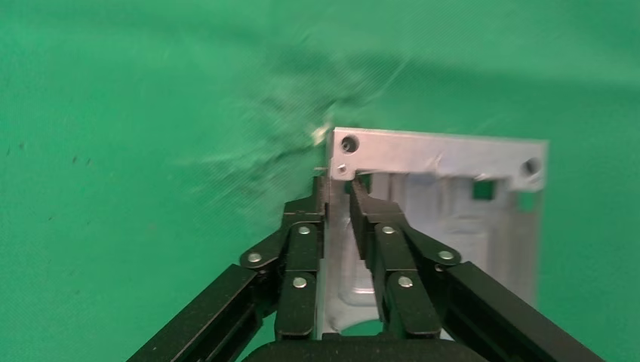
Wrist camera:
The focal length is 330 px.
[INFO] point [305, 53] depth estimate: 16 centimetres
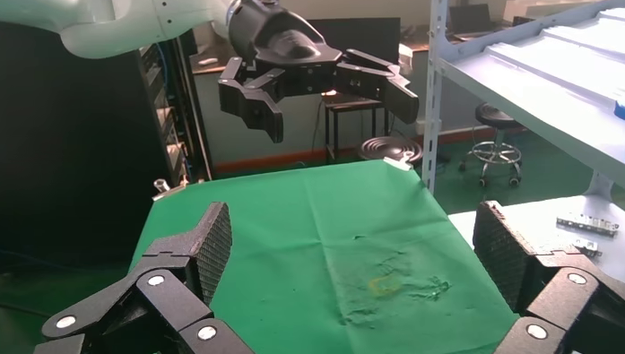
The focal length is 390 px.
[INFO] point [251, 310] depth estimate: 59 centimetres
